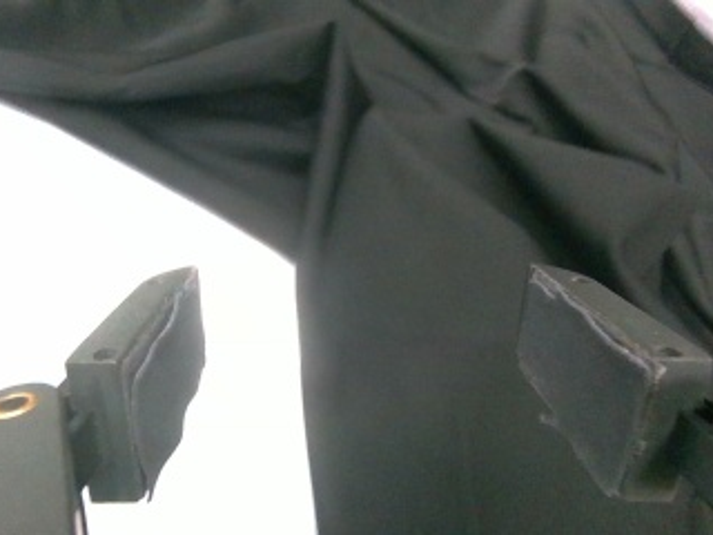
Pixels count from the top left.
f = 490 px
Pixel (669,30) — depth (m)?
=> 0.329 meters.
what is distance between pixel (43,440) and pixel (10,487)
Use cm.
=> 0.6 centimeters.
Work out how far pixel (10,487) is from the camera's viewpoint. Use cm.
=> 4.8 centimeters.
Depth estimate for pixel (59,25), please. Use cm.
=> 18.9 centimeters.
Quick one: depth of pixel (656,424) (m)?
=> 0.072 meters.
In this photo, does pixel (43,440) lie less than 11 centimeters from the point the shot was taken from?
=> Yes.
